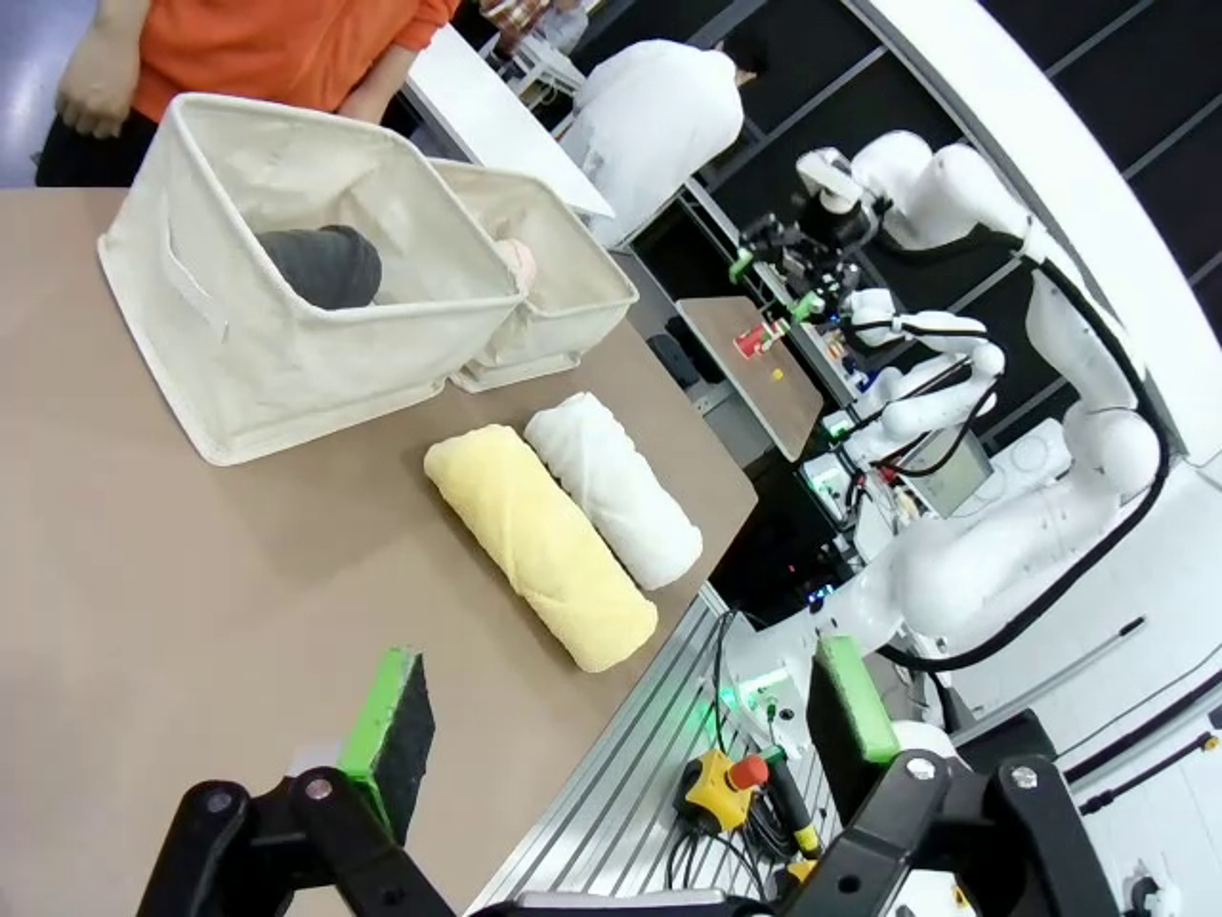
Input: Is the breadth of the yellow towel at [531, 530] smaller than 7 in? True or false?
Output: True.
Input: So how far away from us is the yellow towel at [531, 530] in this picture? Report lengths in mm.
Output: That's 527 mm.
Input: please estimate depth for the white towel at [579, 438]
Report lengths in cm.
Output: I'd estimate 66.6 cm.
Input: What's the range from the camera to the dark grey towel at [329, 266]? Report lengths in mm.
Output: Roughly 496 mm.
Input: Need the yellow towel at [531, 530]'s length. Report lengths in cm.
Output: Estimated 21.3 cm.
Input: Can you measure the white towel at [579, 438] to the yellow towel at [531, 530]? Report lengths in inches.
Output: approx 6.4 in
